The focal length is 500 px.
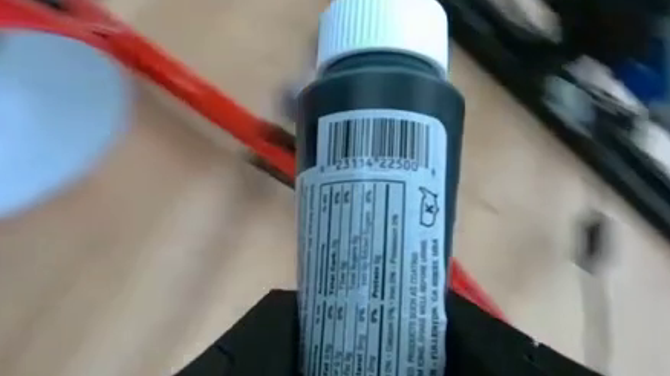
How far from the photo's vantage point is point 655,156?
59.2cm

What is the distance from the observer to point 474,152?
0.454 metres

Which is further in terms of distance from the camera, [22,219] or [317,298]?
[22,219]

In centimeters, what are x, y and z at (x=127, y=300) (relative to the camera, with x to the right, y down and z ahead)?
(-11.2, 6.1, 25.5)

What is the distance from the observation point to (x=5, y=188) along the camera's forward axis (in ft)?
0.780

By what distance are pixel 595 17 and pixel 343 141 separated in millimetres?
465

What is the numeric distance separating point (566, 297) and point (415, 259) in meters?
0.428

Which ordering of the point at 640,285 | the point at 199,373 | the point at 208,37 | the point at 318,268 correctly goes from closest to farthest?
the point at 199,373 → the point at 318,268 → the point at 208,37 → the point at 640,285

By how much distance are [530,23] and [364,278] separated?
20.52 inches

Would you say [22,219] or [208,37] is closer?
[22,219]

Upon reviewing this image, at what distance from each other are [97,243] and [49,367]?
6.6 centimetres

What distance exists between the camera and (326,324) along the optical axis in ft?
0.258

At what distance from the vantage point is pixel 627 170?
1.821ft

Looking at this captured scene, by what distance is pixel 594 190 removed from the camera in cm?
53.6

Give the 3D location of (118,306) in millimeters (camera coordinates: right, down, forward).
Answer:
(-115, 63, 251)

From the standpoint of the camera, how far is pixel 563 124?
52.5cm

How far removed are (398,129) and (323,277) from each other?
1.09 inches

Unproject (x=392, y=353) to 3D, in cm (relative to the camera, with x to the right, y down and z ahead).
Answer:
(0.9, 2.6, 7.5)

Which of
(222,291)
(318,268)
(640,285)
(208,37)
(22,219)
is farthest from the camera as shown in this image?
(640,285)

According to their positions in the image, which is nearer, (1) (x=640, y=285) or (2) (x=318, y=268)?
(2) (x=318, y=268)

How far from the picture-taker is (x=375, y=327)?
76 millimetres

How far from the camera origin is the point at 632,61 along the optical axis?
1.533ft

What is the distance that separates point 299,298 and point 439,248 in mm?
26
